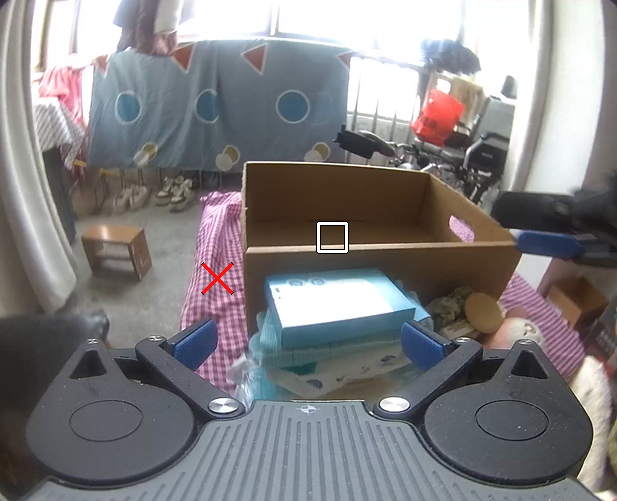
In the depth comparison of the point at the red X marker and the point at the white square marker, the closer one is the point at the red X marker.
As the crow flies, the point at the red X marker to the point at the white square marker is 0.21 m.
